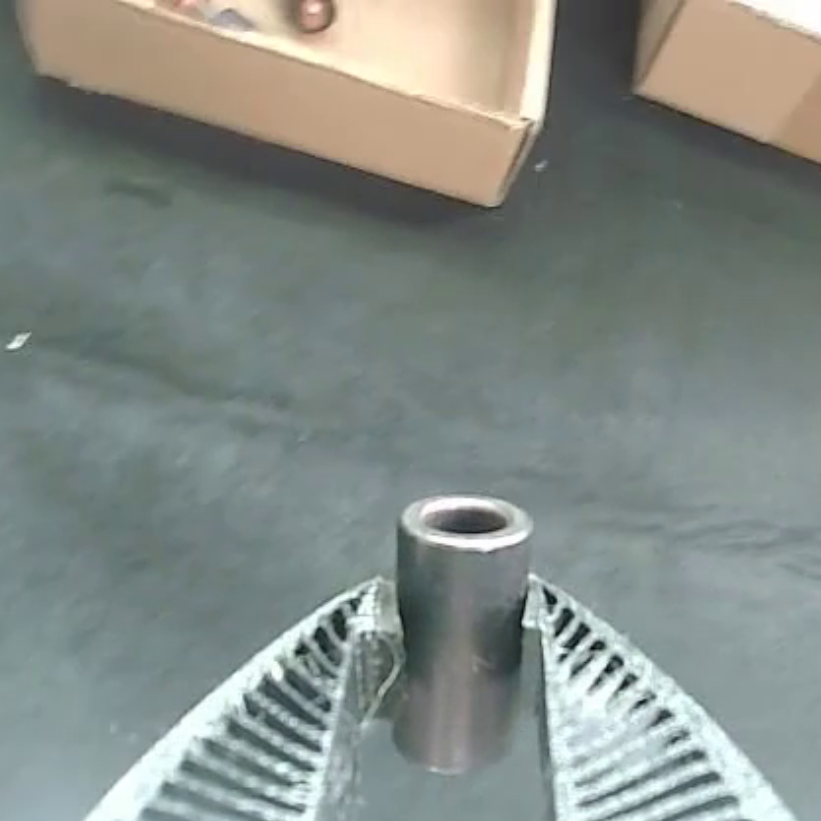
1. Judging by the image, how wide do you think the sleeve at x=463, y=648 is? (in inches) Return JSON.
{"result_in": 0.6}
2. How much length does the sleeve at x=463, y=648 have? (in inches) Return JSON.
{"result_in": 1.6}
